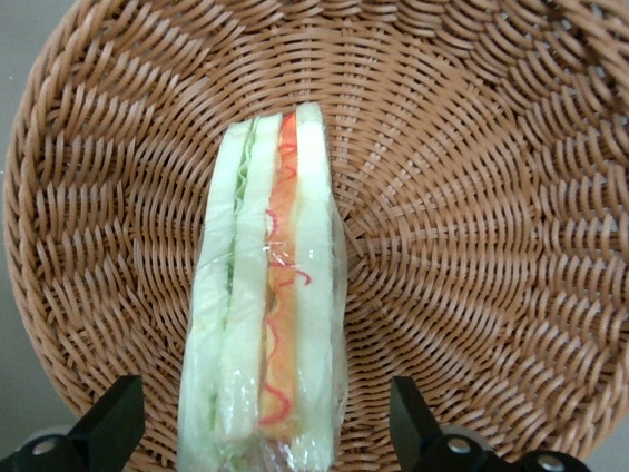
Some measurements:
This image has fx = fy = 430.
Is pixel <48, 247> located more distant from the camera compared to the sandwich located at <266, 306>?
Yes.
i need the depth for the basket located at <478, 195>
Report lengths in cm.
Approximately 21.4 cm.
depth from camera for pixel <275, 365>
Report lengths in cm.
Approximately 13.2 cm.
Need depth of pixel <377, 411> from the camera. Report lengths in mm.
Approximately 243 mm.
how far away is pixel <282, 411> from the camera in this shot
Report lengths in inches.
Approximately 5.0 in.
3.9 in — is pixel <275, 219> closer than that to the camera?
No.
